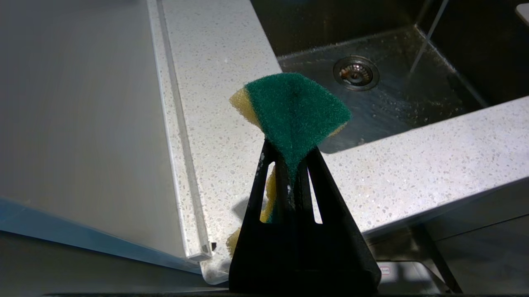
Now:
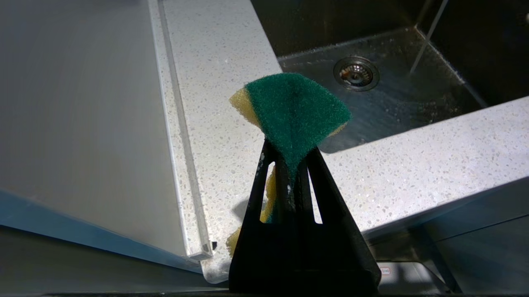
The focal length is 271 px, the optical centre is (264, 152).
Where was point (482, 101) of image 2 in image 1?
[483, 101]
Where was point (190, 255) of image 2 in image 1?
[189, 256]
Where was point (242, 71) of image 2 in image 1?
[241, 71]
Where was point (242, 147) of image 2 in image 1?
[242, 147]
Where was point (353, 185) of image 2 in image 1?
[353, 186]
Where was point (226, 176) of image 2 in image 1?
[225, 177]
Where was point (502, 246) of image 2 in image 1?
[502, 246]
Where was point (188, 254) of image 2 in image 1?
[187, 255]
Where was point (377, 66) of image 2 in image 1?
[377, 65]
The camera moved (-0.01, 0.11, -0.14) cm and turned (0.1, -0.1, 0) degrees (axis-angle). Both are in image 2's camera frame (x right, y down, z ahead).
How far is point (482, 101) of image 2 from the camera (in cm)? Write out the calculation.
In image 1: (483, 101)
Lens distortion: small
Without the rotation = (483, 101) rotated by (-0.1, 0.1, 0) degrees = (484, 101)
Parallax in x = 484 - 482 = 2 px, too small to triangulate
Estimated depth ≈ 61.0 cm
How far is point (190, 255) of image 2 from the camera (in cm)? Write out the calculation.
In image 1: (189, 256)
Lens distortion: small
Without the rotation = (189, 256) rotated by (-0.1, 0.1, 0) degrees = (189, 256)
Parallax in x = 189 - 190 = -1 px, too small to triangulate
Estimated depth ≈ 25.1 cm
